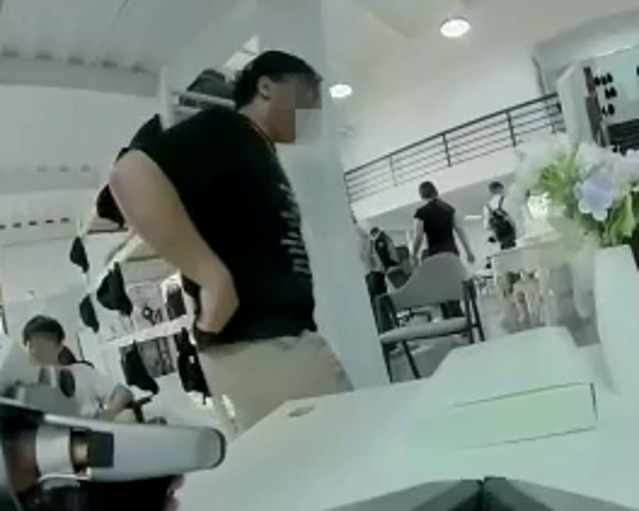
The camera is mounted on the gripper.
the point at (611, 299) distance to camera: 364 millimetres
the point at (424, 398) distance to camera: 472 millimetres
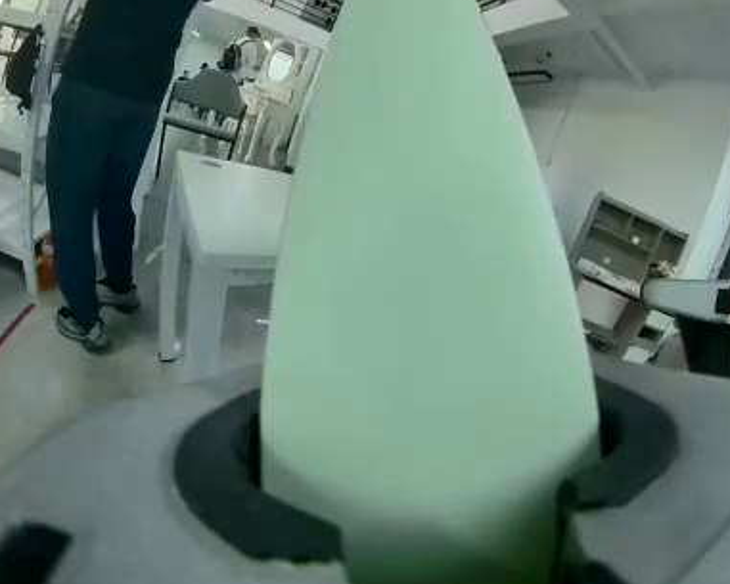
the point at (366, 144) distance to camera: 75 millimetres
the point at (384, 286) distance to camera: 72 millimetres
